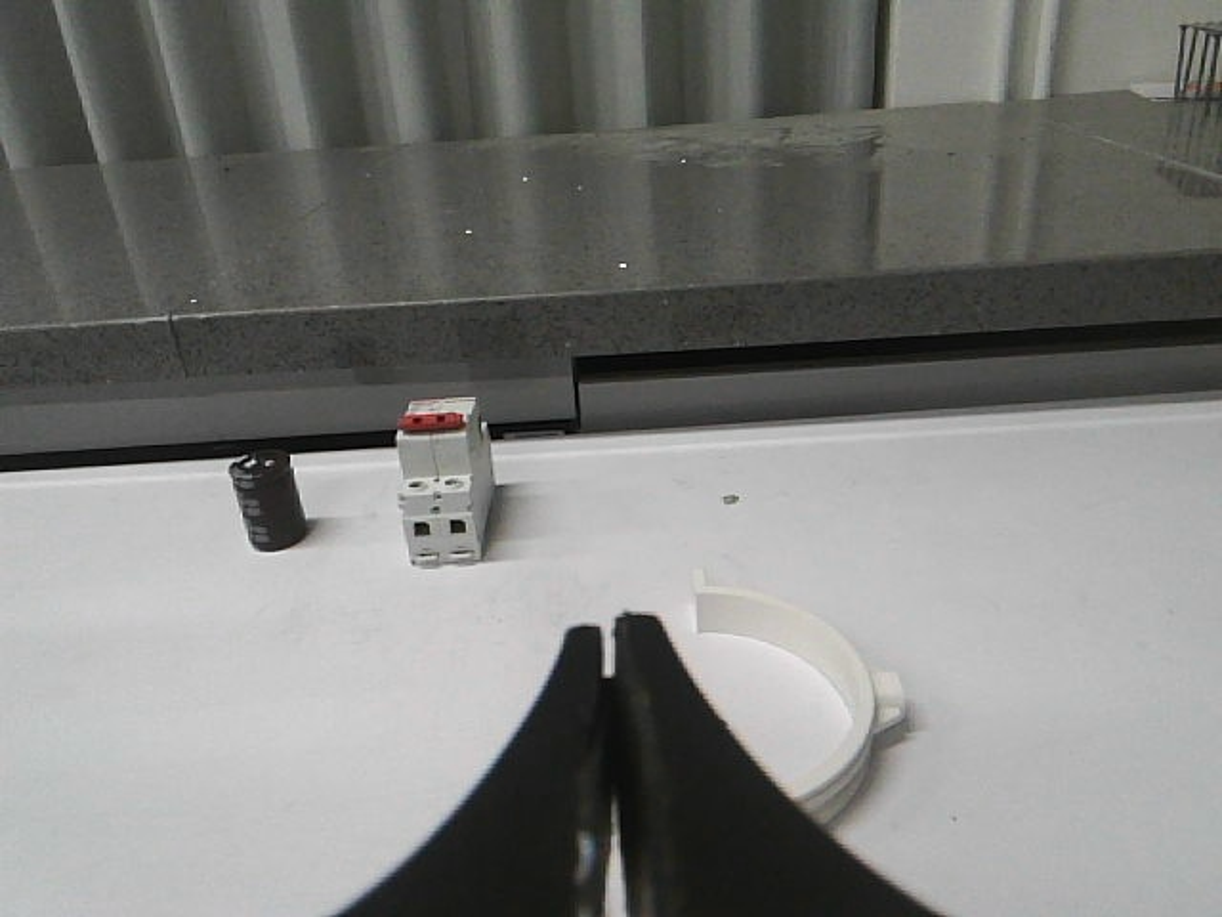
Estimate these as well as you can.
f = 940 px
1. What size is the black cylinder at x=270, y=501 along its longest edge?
About 5.1 cm.
